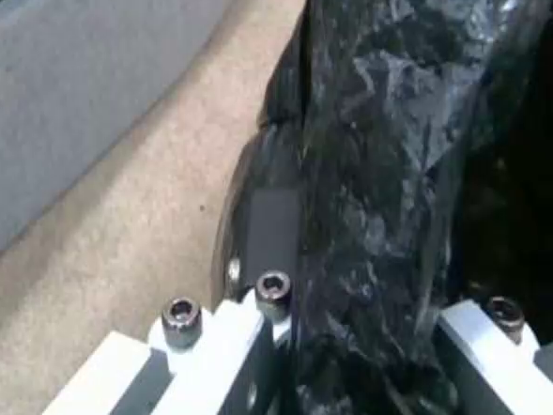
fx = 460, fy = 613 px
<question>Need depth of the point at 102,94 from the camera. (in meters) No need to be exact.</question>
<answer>Roughly 0.51 m from the viewpoint.</answer>
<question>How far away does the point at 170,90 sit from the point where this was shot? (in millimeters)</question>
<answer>The point at 170,90 sits about 617 mm away.</answer>
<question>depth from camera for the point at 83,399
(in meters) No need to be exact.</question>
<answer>Approximately 0.08 m.</answer>
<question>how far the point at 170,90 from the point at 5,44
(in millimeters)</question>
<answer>It comes to 250 mm.</answer>
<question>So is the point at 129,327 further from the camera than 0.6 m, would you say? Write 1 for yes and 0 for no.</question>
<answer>0</answer>
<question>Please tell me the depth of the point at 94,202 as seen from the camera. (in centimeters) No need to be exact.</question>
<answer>The depth is 51 cm.</answer>
